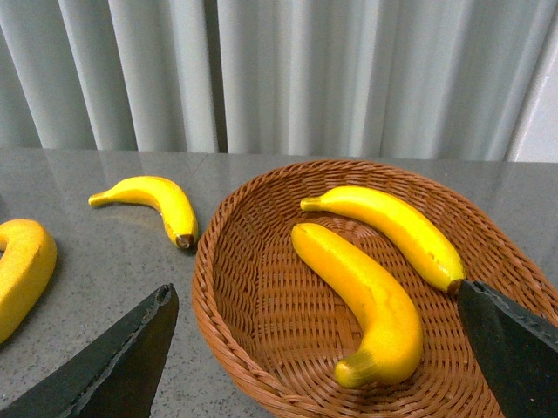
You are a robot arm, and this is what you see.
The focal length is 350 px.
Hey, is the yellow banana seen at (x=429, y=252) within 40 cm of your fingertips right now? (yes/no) yes
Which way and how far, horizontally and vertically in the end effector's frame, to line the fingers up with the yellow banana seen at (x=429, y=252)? right by 12.4 cm, down by 11.3 cm
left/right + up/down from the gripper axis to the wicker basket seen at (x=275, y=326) left by 1.1 cm, down by 14.0 cm
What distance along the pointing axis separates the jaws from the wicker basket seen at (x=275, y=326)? 11.3 cm
